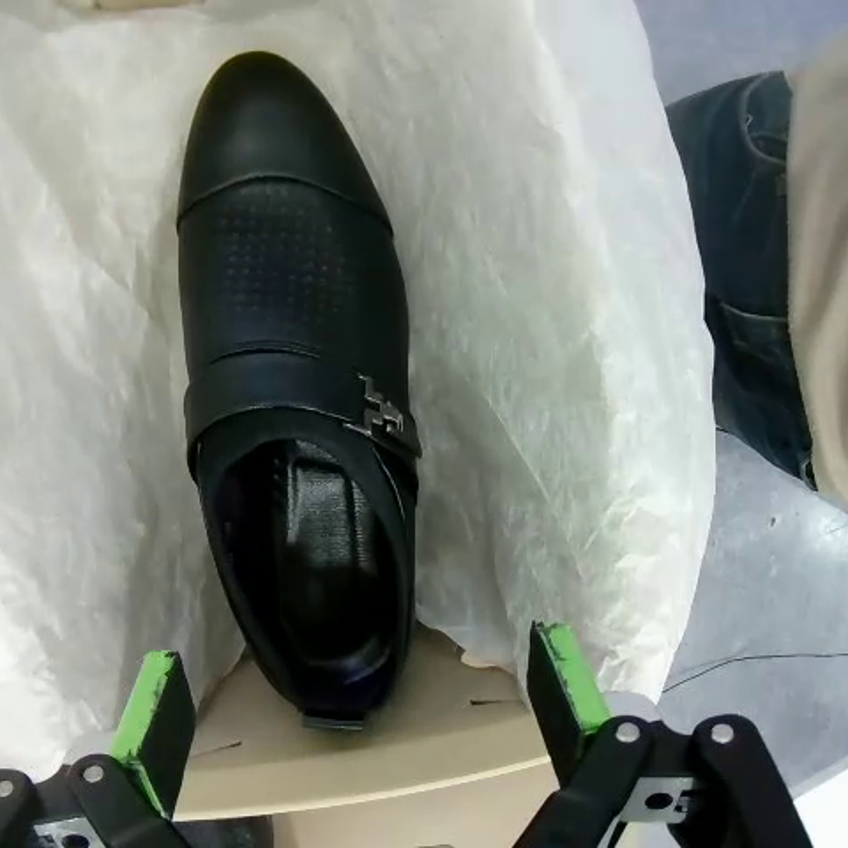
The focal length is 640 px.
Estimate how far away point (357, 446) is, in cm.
21.0
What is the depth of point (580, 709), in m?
0.100
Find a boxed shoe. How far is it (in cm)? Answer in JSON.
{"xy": [297, 407], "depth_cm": 20.4}
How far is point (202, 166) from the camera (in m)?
0.230
